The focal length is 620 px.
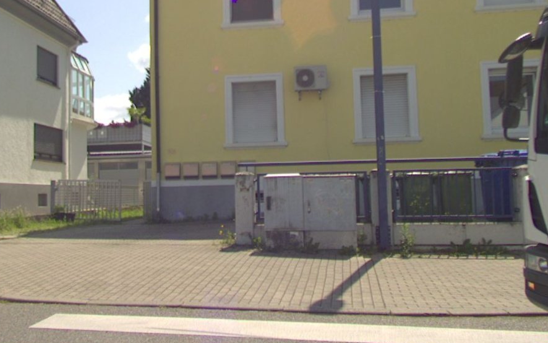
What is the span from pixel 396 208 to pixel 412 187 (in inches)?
28.3

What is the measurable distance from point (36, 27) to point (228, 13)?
994cm

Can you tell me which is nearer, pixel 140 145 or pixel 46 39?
pixel 46 39

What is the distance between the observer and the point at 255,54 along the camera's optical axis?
15.7 metres

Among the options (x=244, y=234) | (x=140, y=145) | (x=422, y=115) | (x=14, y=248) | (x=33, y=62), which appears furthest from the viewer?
(x=140, y=145)

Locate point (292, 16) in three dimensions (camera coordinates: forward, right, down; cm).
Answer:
(1578, 47, -384)

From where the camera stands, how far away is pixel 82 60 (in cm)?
2745

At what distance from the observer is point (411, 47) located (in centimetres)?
1557

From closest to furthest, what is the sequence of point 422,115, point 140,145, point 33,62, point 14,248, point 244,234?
point 14,248 < point 244,234 < point 422,115 < point 33,62 < point 140,145

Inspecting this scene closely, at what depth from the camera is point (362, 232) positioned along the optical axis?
991 cm

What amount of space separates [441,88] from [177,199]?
698cm

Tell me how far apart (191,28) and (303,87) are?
3.35 m

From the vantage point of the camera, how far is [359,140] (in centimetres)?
1546

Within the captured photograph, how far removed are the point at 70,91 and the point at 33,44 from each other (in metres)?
3.33

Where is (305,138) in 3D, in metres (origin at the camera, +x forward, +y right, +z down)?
(15.61, 0.75, -0.81)

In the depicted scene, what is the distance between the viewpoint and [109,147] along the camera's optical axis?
40242 millimetres

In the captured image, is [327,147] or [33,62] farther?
[33,62]

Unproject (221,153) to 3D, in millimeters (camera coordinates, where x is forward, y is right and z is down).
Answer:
(15689, -1335, -436)

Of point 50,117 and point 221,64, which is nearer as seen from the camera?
point 221,64

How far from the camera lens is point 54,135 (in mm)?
23993

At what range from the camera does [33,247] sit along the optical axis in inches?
393

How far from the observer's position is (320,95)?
51.2 ft

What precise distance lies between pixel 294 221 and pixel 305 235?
261 millimetres
